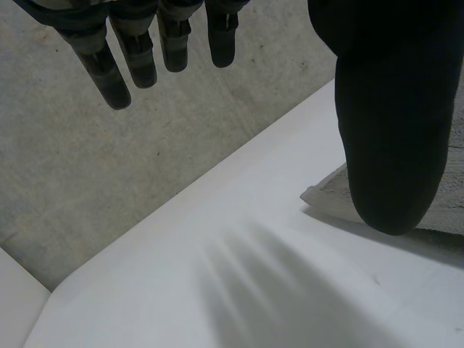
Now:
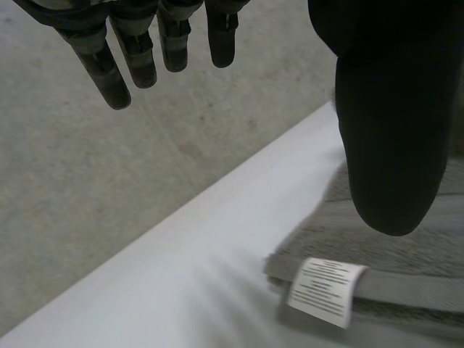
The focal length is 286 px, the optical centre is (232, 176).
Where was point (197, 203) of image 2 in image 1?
[251, 146]
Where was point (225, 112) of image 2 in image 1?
[276, 53]
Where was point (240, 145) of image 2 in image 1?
[291, 89]
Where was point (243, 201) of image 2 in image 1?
[304, 137]
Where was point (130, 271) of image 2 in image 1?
[195, 205]
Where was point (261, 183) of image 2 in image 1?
[320, 120]
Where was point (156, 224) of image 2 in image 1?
[211, 168]
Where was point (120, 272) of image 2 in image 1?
[185, 208]
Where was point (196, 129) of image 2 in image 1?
[248, 72]
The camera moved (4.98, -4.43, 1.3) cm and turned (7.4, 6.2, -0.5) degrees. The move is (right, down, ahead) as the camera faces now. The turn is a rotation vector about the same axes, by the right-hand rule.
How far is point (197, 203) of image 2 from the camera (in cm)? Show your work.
Match in image 1: (251, 146)
Lens distortion: small
Corrected for the turn = (251, 146) rotated by (-7.4, -6.2, 0.5) degrees = (220, 183)
Shift in x = 220 - 197 = 23 px
Pixels from centre = 220 - 232 = -12 px
Depth = (focal length × move right - pixels from centre × move ahead) / shift = (286 × 4.98 - (-12) × 1.3) / 23 = (1424.28 - (-15.6)) / 23 = 1439.88 / 23 = 62.6 cm
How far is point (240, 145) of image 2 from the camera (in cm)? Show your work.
Match in image 1: (291, 89)
Lens distortion: small
Corrected for the turn = (291, 89) rotated by (-7.4, -6.2, 0.5) degrees = (259, 129)
Shift in x = 259 - 240 = 19 px
Pixels from centre = 259 - 232 = 27 px
Depth = (focal length × move right - pixels from centre × move ahead) / shift = (286 × 4.98 - 27 × 1.3) / 19 = (1424.28 - 35.1) / 19 = 1389.18 / 19 = 73.1 cm
